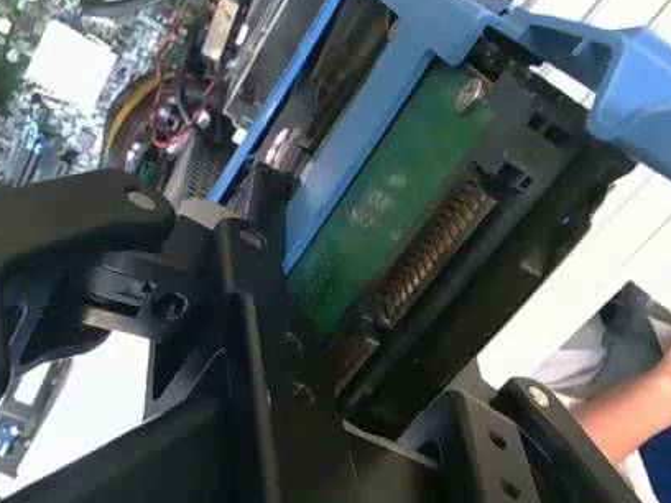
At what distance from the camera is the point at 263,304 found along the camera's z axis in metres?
0.10

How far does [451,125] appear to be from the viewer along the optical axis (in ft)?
0.36

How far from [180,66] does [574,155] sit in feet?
0.94

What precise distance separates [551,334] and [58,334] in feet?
1.71

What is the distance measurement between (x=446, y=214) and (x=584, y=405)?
73.4 centimetres

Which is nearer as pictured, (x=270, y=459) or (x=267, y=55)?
(x=270, y=459)

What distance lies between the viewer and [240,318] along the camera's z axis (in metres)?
0.09

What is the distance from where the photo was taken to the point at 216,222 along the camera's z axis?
0.12 metres

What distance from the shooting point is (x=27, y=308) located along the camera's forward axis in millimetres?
90

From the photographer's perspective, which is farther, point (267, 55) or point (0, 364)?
point (267, 55)

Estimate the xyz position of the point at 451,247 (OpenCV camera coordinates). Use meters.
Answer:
(0.018, -0.001, 0.105)

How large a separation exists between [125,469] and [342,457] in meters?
0.03

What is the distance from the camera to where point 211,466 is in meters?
0.07

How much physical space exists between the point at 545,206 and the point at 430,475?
0.04 meters

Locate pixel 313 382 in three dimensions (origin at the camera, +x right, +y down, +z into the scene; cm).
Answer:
(-0.3, 1.7, 8.7)

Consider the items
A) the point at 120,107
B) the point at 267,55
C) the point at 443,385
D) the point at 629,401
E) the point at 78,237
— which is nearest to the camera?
the point at 78,237

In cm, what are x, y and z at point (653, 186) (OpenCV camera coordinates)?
(23.4, -4.8, 49.5)

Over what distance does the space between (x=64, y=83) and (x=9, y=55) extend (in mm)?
38

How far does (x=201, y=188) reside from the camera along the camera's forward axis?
0.35 meters

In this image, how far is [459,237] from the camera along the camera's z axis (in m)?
0.10

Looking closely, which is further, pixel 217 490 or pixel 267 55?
pixel 267 55

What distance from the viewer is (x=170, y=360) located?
0.11m

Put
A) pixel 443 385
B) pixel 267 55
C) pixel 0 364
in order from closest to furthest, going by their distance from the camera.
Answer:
pixel 0 364, pixel 443 385, pixel 267 55
